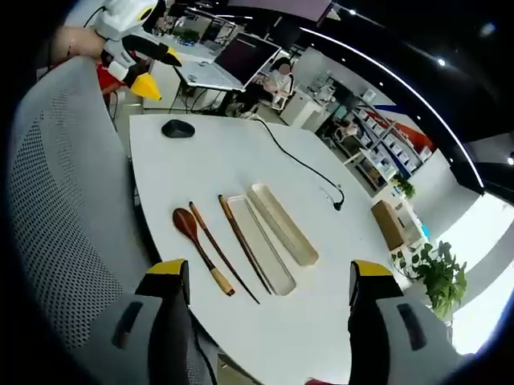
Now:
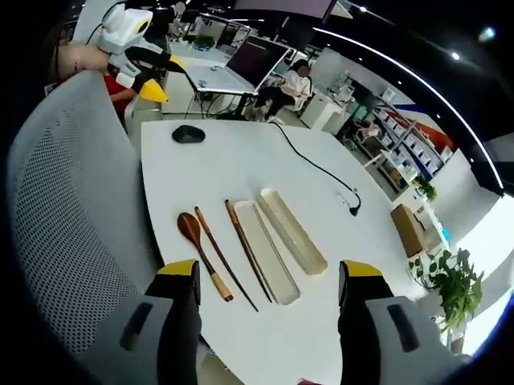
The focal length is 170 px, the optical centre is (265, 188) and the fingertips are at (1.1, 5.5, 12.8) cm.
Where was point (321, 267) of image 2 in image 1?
[313, 258]
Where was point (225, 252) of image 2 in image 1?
[223, 247]
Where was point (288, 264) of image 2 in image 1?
[283, 256]
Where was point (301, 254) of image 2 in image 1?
[294, 247]
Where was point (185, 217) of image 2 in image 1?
[180, 213]
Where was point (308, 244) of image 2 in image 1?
[300, 237]
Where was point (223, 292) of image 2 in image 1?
[224, 286]
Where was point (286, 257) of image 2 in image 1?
[280, 250]
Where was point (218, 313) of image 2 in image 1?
[221, 307]
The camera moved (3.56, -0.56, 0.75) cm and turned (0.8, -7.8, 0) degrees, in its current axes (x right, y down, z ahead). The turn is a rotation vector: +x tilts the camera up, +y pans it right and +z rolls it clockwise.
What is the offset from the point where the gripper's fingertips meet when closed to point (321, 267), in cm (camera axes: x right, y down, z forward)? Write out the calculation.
Match in image 1: (313, 258)
Lens distortion: too large to triangulate
Depth: about 33.4 cm
Right of the camera: about 12.6 cm
Down from the camera: about 17.7 cm
Offset = (right, down, depth) - fingertips = (12.6, 17.7, 33.4) - (1.1, 5.5, 12.8) = (11.5, 12.2, 20.6) cm
Between the fingers? no
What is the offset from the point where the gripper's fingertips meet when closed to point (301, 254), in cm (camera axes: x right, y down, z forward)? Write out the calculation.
Match in image 1: (294, 247)
Lens distortion: too large to triangulate
Depth: about 34.7 cm
Right of the camera: about 8.0 cm
Down from the camera: about 14.6 cm
Offset = (right, down, depth) - fingertips = (8.0, 14.6, 34.7) - (1.1, 5.5, 12.8) = (6.9, 9.1, 21.9) cm
Between the fingers? no
